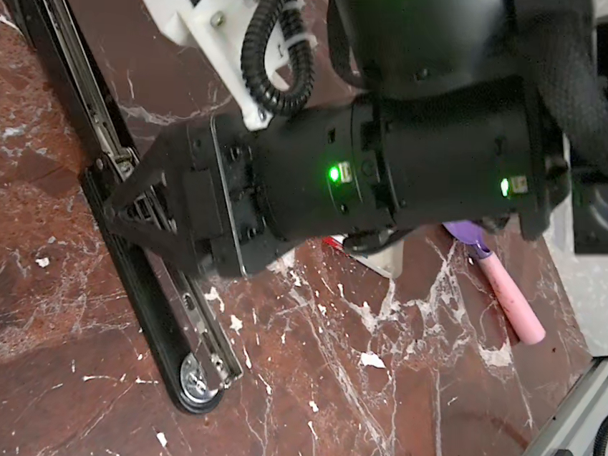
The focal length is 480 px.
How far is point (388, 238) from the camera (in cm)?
21.4
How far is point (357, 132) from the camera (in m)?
0.187
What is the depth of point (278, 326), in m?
0.343
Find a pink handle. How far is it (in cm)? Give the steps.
Pixel: (516, 308)
Edge pixels: (485, 258), (537, 342)
Size in the image = √((537 - 485)² + (342 - 258)²) = 99 px
Physical size ≈ 10.1 cm
Depth = focal length · physical size / size in the image = 480 · 10.1 / 99 = 49.0 cm
